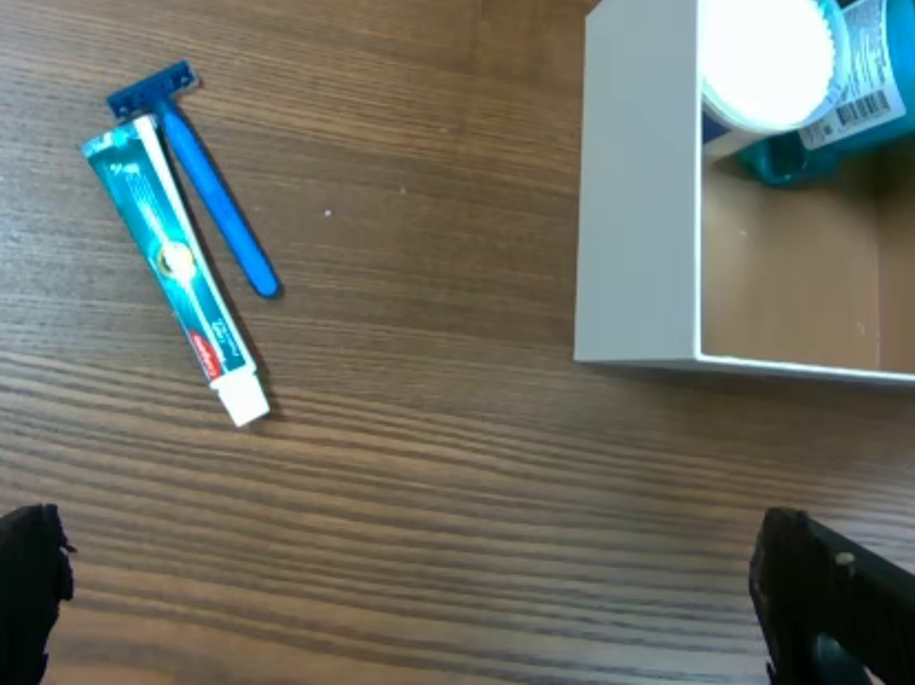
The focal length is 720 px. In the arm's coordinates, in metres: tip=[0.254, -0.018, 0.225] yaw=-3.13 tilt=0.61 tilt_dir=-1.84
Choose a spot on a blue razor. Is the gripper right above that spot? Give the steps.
Blue razor: pixel (149, 98)
Where the gripper would land: (307, 427)
Offset right in the image ~ -0.075 m
Offset up in the image ~ 0.148 m
Image right, in the arm's axes = (cos(yaw), sin(yaw)) = (cos(-3.13), sin(-3.13)) = (-1.000, -0.012)
Image up, in the arm's axes = (-sin(yaw), cos(yaw)) = (0.012, -1.000)
Move = offset right * image right + offset up * image up = -0.075 * (-1.000, -0.012) + 0.148 * (0.012, -1.000) = (0.077, -0.147) m
Target = tip + move = (0.254, -0.018) + (0.077, -0.147) = (0.331, -0.165) m
Length of the move = sqrt(0.077**2 + (-0.147)**2) = 0.166 m
Lined up (within 0.02 m)? 0.166 >= 0.02, so no
